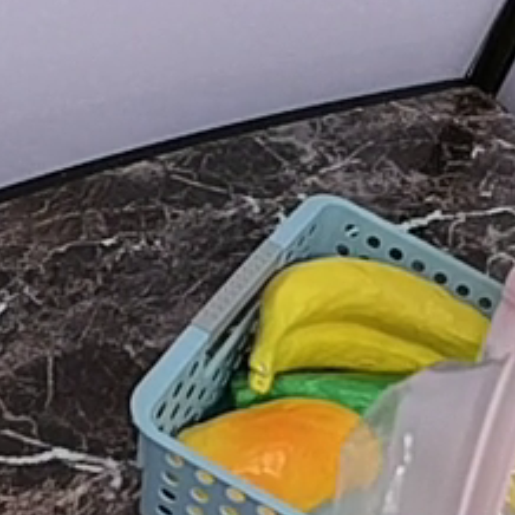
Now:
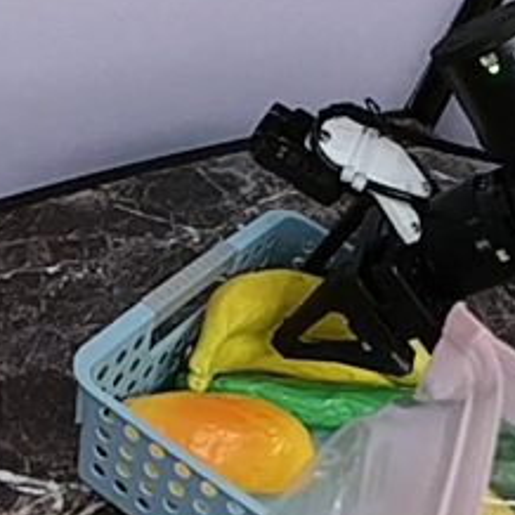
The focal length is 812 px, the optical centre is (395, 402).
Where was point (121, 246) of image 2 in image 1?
[179, 218]
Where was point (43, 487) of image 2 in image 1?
[101, 465]
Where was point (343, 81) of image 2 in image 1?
[403, 49]
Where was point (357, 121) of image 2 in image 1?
moved
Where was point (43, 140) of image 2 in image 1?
[97, 111]
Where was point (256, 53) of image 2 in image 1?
[313, 20]
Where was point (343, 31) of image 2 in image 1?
out of view
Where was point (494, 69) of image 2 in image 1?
moved
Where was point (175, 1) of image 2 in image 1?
out of view
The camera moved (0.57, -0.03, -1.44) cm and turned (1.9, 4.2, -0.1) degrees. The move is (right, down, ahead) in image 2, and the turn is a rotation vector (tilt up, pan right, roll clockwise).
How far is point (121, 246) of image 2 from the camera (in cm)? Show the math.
In image 1: (179, 218)
Lens distortion: too large to triangulate
Depth by eye ≈ 53.8 cm
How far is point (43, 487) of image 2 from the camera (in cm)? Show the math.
In image 1: (101, 465)
Lens distortion: too large to triangulate
Depth by eye ≈ 39.5 cm
